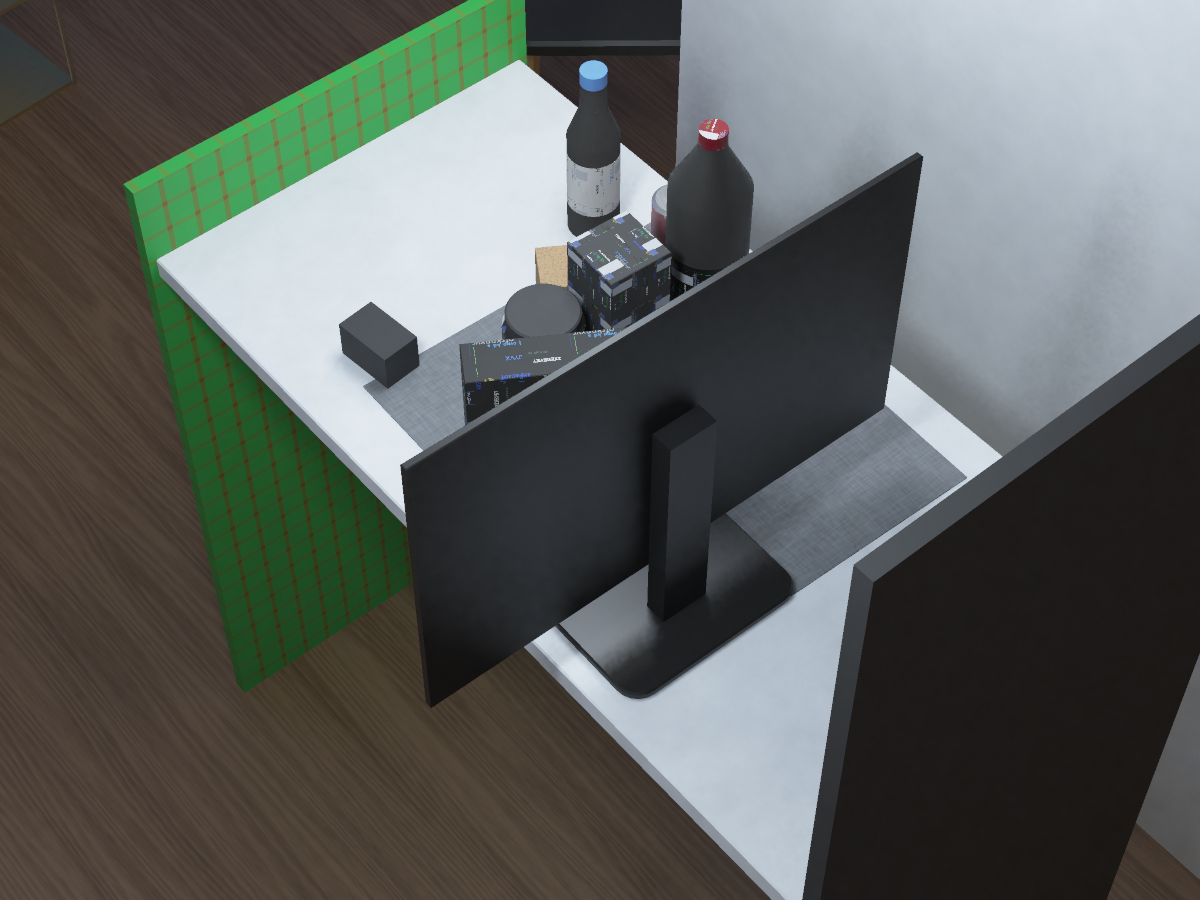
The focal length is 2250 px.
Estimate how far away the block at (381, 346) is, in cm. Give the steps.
Actual span: about 8.9 cm
Edge pixels: (347, 319), (412, 370)
Span in the image = sqrt((412 - 347)^2 + (370 - 319)^2) = 83 px
Distance = focal length * actual span / span in the image = 2250 * 8.9 / 83 = 241.3 cm
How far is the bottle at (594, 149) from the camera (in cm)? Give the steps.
Actual span: about 5.9 cm
Edge pixels: (566, 149), (620, 149)
Span in the image = 620 - 566 = 54 px
Distance = focal length * actual span / span in the image = 2250 * 5.9 / 54 = 245.8 cm
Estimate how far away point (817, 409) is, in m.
2.202
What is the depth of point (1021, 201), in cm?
258.8
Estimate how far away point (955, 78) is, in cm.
256.7
